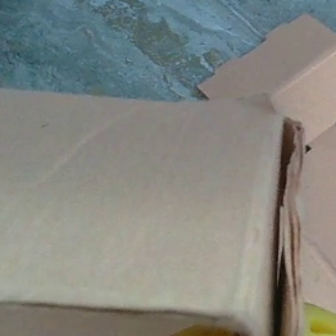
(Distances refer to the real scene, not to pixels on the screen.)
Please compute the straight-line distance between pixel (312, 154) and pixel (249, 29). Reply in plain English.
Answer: That's roughly 3.9 inches.
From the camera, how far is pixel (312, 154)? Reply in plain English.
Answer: Looks like 12.7 inches.
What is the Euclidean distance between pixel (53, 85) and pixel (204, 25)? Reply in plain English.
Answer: It's about 4.2 inches.
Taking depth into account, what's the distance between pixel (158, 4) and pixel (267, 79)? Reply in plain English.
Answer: Approximately 3.6 inches.
